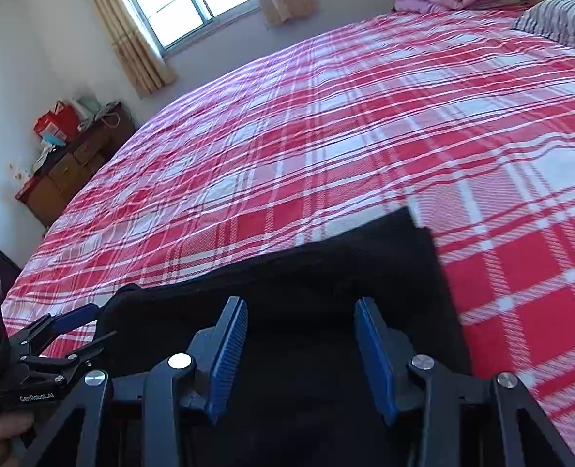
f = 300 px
Operator: How far into the scene is the point at (x=494, y=292), counting from the camera? Tell me briefly.
Robot: 11.6 cm or so.
Operator: Distance from camera to the point at (x=412, y=82): does it exceed 89 cm?
Robot: no
Operator: How much more depth does the point at (x=81, y=32) have than the point at (x=319, y=121)? Tell me briefly.
Robot: My estimate is 137.4 cm.
Operator: How far away does the point at (x=205, y=260) sit from the point where this was shot? Tell me briefly.
Robot: It's roughly 28.2 cm from the lens.
Operator: Which sits closer to the camera, the point at (x=140, y=398) or the point at (x=507, y=299), in this frame? Tell me briefly.
Robot: The point at (x=140, y=398).
